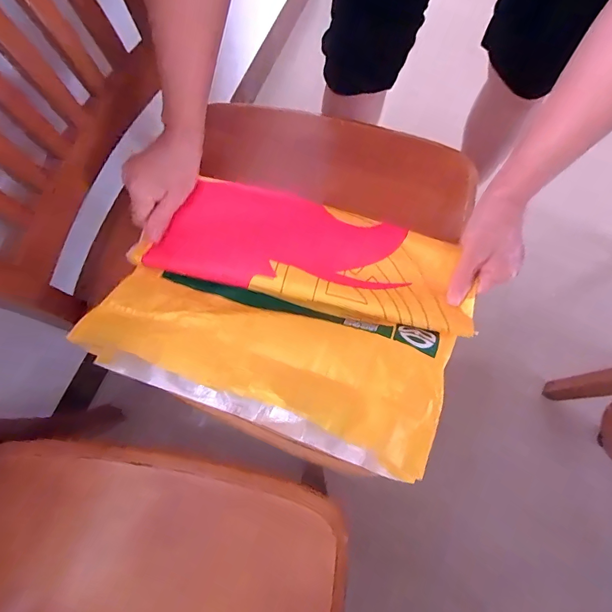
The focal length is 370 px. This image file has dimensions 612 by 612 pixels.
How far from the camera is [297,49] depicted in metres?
1.13

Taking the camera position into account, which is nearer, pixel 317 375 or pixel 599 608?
pixel 317 375

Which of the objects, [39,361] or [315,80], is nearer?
[39,361]

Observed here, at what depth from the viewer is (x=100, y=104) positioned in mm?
400

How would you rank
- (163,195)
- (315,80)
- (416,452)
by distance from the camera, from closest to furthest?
(416,452) < (163,195) < (315,80)

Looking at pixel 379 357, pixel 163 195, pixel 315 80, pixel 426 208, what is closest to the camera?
pixel 379 357

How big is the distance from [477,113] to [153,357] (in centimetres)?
65.1

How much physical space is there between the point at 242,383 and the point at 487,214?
11.58 inches

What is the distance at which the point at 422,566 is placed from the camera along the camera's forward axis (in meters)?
0.97

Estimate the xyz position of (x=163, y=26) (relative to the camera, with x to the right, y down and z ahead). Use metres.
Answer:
(-0.124, -0.243, 0.322)

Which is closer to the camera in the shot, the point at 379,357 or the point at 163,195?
the point at 379,357

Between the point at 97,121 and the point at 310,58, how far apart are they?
0.99 metres

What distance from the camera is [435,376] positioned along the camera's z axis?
0.36 metres

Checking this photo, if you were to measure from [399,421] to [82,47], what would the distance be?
0.47 meters

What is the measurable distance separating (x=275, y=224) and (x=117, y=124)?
0.21 metres

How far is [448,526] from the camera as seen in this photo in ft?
3.26

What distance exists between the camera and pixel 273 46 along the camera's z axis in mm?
1000

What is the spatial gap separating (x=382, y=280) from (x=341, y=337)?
0.08 m

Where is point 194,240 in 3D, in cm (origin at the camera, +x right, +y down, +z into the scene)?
(-13.1, -7.7, 43.6)

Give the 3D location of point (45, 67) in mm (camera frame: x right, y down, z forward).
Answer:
(-241, -221, 344)

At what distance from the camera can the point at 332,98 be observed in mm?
643

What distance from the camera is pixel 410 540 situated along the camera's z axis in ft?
3.34

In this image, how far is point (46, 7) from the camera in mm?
331
